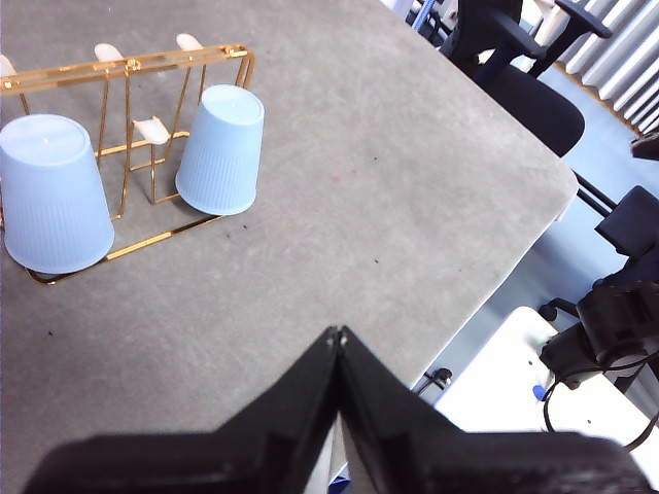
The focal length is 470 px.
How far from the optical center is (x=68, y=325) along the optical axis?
410mm

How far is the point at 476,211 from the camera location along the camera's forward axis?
2.313 feet

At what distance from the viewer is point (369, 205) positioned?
631 millimetres

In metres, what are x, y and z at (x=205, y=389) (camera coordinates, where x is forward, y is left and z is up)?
(0.421, 0.118, -0.127)

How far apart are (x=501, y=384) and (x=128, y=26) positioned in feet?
2.23

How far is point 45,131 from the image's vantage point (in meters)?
0.33

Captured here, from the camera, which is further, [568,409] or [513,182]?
[513,182]

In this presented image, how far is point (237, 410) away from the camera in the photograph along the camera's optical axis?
1.381 ft

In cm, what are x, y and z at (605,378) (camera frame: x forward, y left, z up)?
(63.3, -36.2, -17.6)

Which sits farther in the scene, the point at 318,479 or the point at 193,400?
the point at 193,400

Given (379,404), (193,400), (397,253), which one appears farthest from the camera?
(397,253)

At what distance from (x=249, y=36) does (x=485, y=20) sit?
0.98m

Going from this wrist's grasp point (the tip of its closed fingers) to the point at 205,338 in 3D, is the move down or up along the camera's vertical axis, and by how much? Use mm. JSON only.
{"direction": "down", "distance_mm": 60}

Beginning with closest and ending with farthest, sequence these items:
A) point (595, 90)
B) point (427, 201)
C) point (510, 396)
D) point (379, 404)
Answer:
point (379, 404)
point (510, 396)
point (427, 201)
point (595, 90)

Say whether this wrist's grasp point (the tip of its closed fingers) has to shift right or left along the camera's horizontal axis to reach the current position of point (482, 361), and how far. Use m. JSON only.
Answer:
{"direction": "right", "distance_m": 0.172}

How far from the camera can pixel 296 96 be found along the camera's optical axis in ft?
2.31

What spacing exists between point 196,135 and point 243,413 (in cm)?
40.6

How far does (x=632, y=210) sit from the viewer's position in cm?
157.5

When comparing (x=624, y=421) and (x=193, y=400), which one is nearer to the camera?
(x=193, y=400)

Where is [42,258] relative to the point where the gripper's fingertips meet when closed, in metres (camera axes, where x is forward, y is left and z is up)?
(0.242, 0.234, 0.018)

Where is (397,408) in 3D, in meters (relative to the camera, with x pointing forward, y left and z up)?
(0.086, -0.011, -0.029)

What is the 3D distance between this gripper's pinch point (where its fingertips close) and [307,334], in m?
0.36

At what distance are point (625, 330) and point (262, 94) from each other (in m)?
0.55

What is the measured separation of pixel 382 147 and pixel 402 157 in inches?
1.35

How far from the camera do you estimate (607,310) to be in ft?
1.66

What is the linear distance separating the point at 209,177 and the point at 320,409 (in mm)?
403

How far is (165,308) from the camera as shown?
45.0 cm
